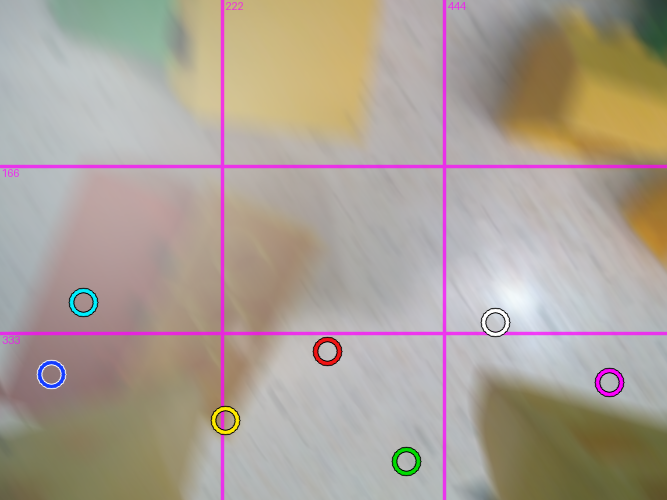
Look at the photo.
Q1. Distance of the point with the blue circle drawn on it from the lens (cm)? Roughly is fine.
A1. 10 centimetres

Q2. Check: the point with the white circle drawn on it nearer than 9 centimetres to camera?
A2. nope

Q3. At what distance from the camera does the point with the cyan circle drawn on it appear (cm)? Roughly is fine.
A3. 9 centimetres

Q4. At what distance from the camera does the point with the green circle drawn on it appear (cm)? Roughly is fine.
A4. 15 centimetres

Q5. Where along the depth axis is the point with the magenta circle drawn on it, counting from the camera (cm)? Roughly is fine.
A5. 15 centimetres

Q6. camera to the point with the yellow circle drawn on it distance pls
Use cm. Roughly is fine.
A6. 11 centimetres

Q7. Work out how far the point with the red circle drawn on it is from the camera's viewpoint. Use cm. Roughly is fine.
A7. 14 centimetres

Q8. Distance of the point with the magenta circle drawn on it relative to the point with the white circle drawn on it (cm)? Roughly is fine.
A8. 5 centimetres

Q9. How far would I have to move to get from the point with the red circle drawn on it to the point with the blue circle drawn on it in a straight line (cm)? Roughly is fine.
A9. 8 centimetres

